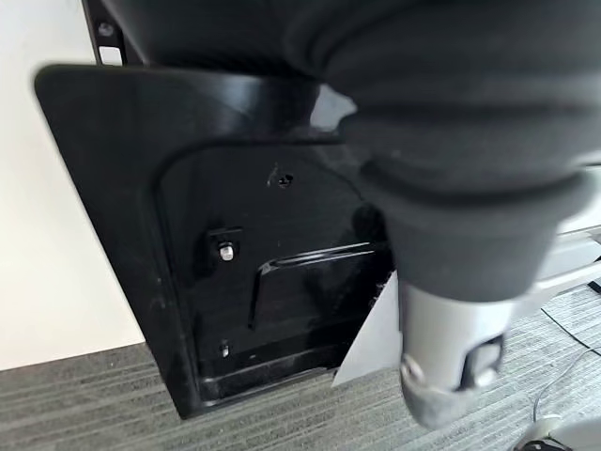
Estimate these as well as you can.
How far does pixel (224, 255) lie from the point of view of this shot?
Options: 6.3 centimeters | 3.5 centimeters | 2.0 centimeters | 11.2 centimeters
11.2 centimeters
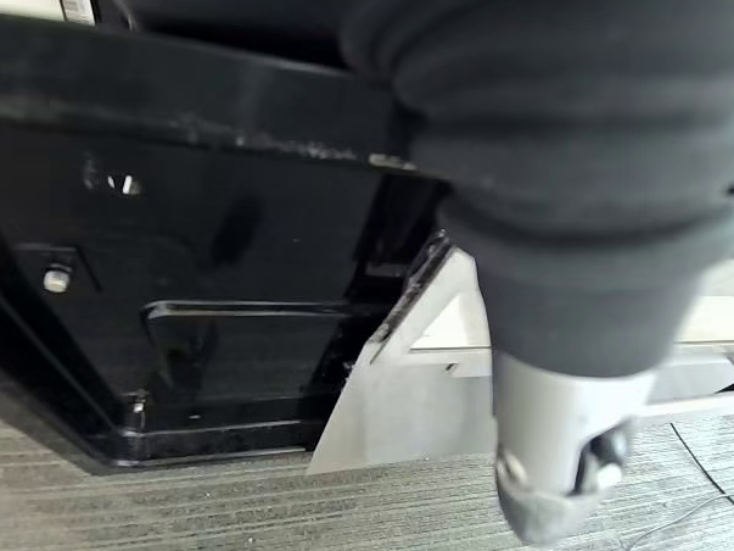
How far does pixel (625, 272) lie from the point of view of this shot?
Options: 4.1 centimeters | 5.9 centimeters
5.9 centimeters
